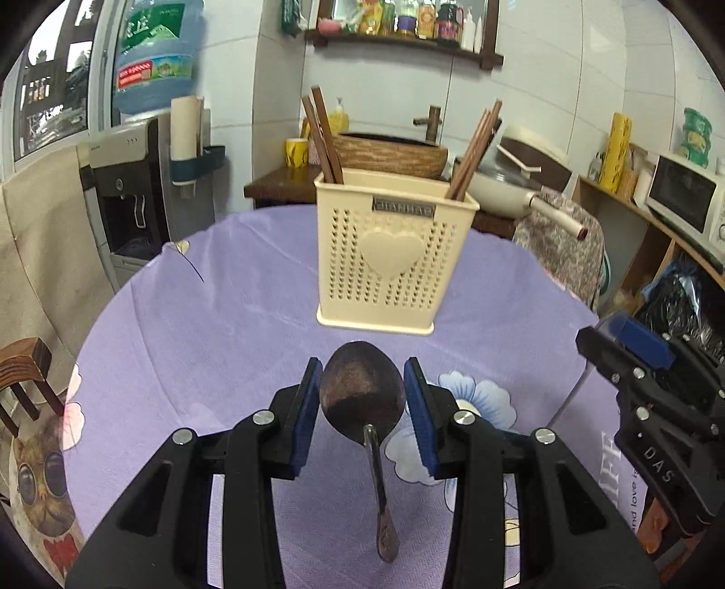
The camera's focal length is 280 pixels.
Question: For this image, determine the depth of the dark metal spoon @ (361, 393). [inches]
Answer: It's 4.0 inches away.

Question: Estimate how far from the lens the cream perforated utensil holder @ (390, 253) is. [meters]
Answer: Looks like 0.247 meters.

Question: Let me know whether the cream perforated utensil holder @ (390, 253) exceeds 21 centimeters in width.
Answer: no

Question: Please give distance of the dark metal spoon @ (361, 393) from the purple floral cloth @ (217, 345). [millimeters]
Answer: Straight line: 219 millimeters.

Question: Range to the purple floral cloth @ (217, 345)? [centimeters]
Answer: Roughly 25.9 centimeters from the viewpoint.

